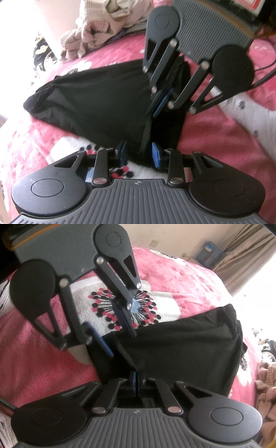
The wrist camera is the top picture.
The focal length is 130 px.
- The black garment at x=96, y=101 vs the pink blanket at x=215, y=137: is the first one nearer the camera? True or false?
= false
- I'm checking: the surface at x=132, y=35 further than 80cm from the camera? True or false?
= false
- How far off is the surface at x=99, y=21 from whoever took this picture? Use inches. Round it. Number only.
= 18
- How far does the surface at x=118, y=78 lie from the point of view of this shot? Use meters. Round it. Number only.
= 0.29
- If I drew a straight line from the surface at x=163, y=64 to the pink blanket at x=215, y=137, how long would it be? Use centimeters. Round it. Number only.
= 13
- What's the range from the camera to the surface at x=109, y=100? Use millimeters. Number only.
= 257
